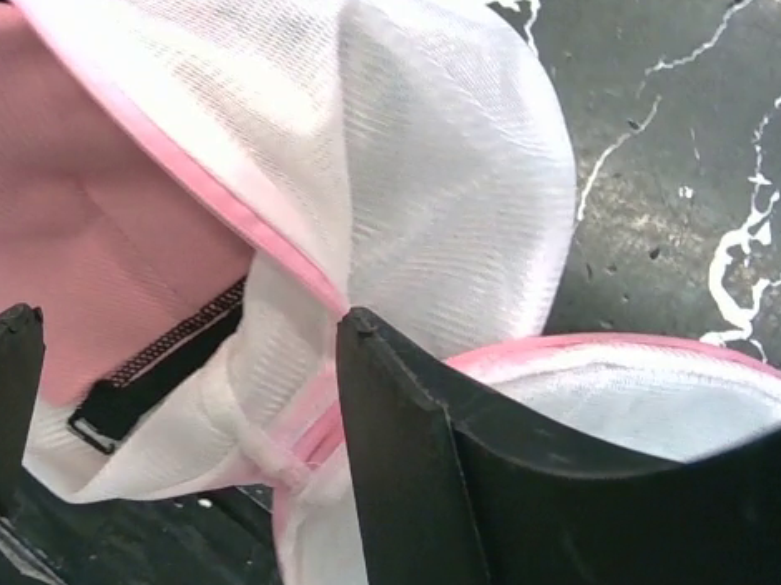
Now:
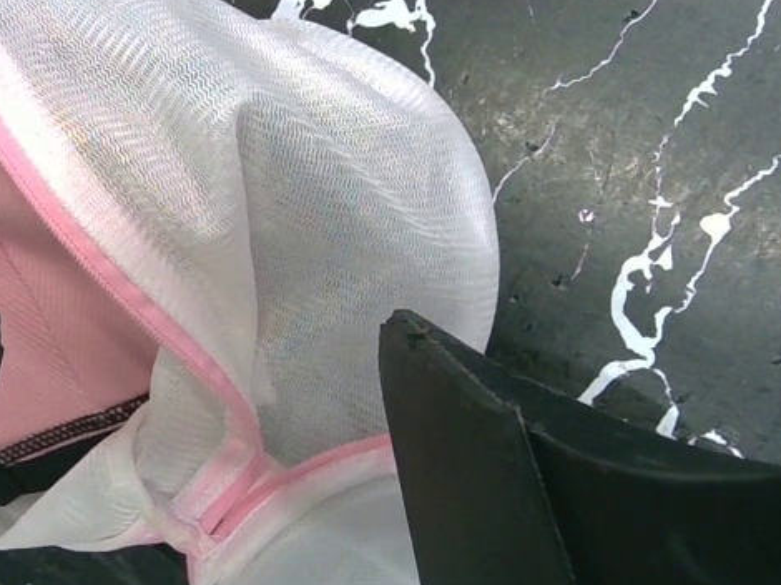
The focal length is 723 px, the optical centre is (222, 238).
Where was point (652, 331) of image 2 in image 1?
[749, 303]
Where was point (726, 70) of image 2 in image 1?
out of view
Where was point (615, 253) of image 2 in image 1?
[714, 227]
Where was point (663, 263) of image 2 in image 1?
[762, 238]
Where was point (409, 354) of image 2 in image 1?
on the gripper
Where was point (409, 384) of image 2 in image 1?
on the gripper
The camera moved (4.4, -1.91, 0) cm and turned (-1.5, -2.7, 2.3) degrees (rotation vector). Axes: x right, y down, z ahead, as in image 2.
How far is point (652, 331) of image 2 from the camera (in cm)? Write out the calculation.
Same point in image 1: (749, 303)
Lens distortion: too large to triangulate
Depth by eye ≈ 20.4 cm
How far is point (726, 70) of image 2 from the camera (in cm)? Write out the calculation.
Same point in image 1: out of view, so can't triangulate
Depth by eye ≈ 19.7 cm
